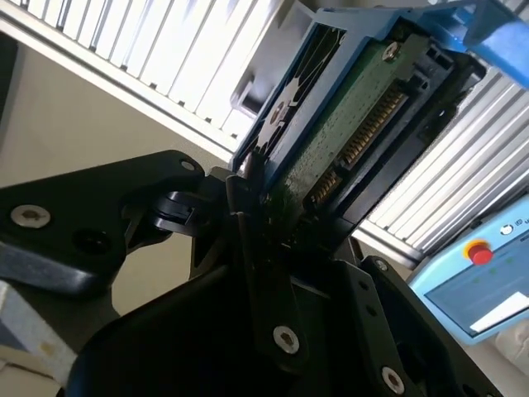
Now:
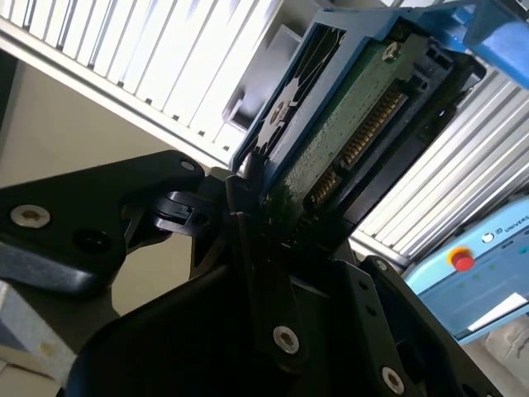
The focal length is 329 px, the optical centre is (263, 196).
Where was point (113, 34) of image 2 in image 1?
[117, 14]
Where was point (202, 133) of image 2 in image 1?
[208, 120]
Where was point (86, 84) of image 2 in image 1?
[88, 68]
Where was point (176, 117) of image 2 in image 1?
[182, 103]
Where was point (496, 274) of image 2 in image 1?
[513, 268]
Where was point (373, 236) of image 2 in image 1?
[385, 229]
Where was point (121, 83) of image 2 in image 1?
[124, 67]
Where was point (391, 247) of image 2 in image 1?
[404, 240]
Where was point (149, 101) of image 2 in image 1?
[153, 85]
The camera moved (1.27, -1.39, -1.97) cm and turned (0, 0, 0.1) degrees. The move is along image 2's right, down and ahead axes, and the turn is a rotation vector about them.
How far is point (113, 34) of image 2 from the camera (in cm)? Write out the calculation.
Same point in image 1: (117, 14)
Lens distortion: small
Corrected for the turn = (117, 14) rotated by (0, 0, -0.1) degrees = (117, 14)
Shift in y = 14 - 34 = -20 px
Pixels from centre = 14 - 196 = -182 px
Depth = (focal length × move down - pixels from centre × move ahead) / shift = (329 × (-1.39) - (-182) × (-1.97)) / (-20) = (-457.31 - 358.54) / (-20) = -815.85 / (-20) = 40.8 cm
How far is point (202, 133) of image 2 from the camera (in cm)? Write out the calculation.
Same point in image 1: (208, 120)
Lens distortion: small
Corrected for the turn = (208, 120) rotated by (0, 0, -0.1) degrees = (208, 120)
Shift in y = 120 - 133 = -13 px
Pixels from centre = 120 - 196 = -76 px
Depth = (focal length × move down - pixels from centre × move ahead) / shift = (329 × (-1.39) - (-76) × (-1.97)) / (-13) = (-457.31 - 149.72) / (-13) = -607.03 / (-13) = 46.7 cm
